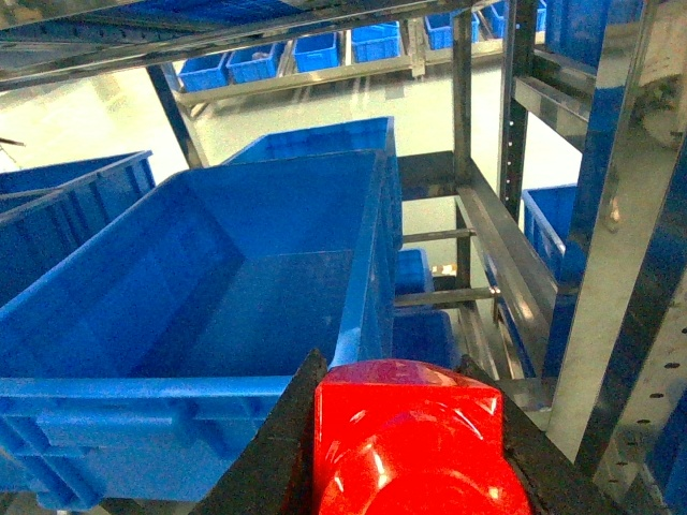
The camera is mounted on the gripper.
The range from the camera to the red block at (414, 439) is 6 cm.
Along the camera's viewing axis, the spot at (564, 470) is 7 cm out.
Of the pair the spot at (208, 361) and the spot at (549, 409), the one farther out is the spot at (208, 361).
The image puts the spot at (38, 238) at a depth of 74 cm.
